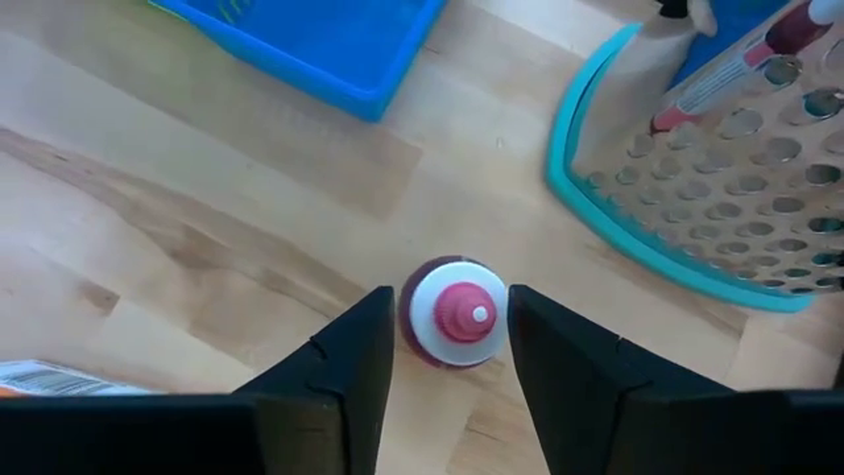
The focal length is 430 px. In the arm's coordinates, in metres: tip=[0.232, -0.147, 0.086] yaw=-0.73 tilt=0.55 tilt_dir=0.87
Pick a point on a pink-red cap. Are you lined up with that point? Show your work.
Pink-red cap: pixel (454, 310)
Going straight down, the gripper lands at: (462, 309)
Gap right in the image ≈ -0.003 m
Gap up in the image ≈ 0.000 m
Image right, in the arm's axes = (cos(yaw), sin(yaw)) = (cos(-0.73), sin(-0.73)) = (0.745, -0.667)
Image up, in the arm's axes = (-sin(yaw), cos(yaw)) = (0.667, 0.745)
Move = gap right × image right + gap up × image up = -0.003 × (0.745, -0.667) + 0.000 × (0.667, 0.745) = (-0.002, 0.002) m
Goal = tip + move = (0.232, -0.147) + (-0.002, 0.002) = (0.230, -0.145) m
Length of the move = √((-0.002)² + 0.002²) = 0.003 m
Lined up (within 0.02 m)? 0.003 < 0.02, so yes
